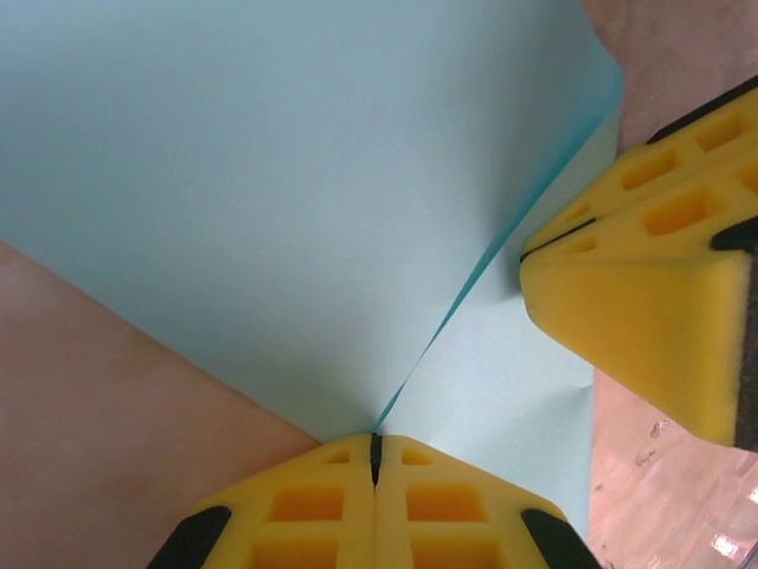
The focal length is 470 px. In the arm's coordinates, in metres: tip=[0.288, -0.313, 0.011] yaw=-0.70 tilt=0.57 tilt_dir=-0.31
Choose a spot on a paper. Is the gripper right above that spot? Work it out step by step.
Paper: at (277, 180)
Spot straight below the gripper: (373, 457)
Error right in the picture ≈ -0.018 m
Error up in the picture ≈ 0.055 m
Picture right, in the arm's axes = (cos(yaw), sin(yaw)) = (cos(-0.70), sin(-0.70)) = (0.765, -0.644)
Picture up, in the arm's axes = (-sin(yaw), cos(yaw)) = (0.644, 0.765)
Move = error right · picture right + error up · picture up = -0.018 · (0.765, -0.644) + 0.055 · (0.644, 0.765) = (0.022, 0.054) m
New position = tip + move = (0.288, -0.313) + (0.022, 0.054) = (0.310, -0.259) m
Distance to move = √(0.022² + 0.054²) = 0.058 m
Lined up (within 0.02 m)? 0.058 ≥ 0.02, so no
